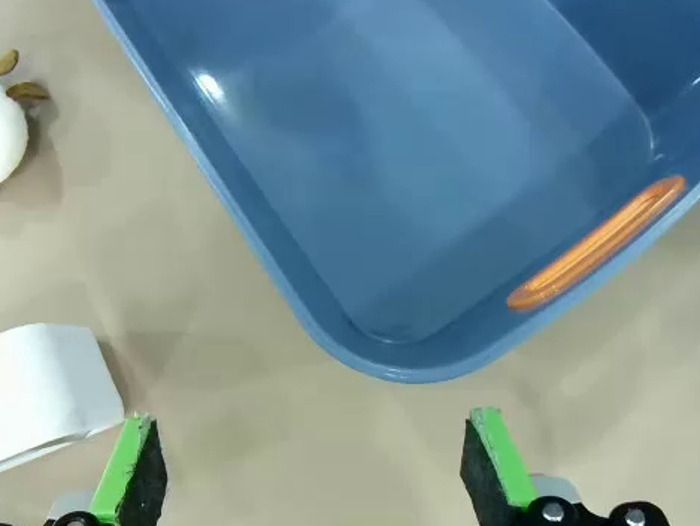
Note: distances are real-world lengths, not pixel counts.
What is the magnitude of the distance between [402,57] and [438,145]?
0.05 metres

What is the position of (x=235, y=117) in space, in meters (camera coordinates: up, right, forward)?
(0.071, -0.055, 0.254)

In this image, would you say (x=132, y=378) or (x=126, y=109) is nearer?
(x=132, y=378)

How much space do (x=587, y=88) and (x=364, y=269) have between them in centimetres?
14.6

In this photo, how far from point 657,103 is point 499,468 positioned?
0.20 metres

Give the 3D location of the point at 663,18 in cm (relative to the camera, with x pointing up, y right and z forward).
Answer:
(10.4, 13.5, 18.8)

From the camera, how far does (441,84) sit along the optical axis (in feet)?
0.83

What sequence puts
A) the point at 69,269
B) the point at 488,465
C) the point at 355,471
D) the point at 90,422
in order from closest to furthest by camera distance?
the point at 488,465 < the point at 90,422 < the point at 355,471 < the point at 69,269

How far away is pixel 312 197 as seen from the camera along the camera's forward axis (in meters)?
0.25

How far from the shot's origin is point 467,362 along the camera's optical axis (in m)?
0.14

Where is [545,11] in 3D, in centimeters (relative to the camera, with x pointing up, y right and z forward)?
(13.3, 10.5, 25.4)

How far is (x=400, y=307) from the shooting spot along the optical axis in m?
0.24

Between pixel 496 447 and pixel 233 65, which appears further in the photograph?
pixel 233 65

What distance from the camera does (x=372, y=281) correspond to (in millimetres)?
240

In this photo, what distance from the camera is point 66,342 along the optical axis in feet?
0.67

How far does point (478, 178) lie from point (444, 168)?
0.66 inches

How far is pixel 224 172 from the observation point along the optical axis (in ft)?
0.57

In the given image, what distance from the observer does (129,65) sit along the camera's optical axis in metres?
0.27

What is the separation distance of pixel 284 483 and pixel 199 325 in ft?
0.27

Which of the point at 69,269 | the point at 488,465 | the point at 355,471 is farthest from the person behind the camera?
the point at 69,269

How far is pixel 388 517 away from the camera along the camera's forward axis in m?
0.23

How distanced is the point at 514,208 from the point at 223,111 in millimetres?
147
